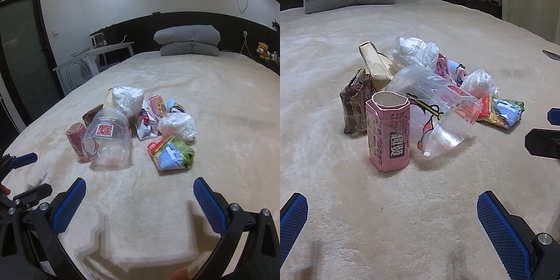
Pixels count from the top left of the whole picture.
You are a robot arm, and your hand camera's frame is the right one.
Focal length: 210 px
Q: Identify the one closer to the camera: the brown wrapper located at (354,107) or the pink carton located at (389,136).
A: The pink carton, by the look of it.
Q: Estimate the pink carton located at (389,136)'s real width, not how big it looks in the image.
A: I'd estimate 3 cm.
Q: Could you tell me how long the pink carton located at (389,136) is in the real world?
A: Maybe 7 cm.
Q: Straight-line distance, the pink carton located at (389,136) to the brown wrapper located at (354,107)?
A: Somewhere around 6 cm.
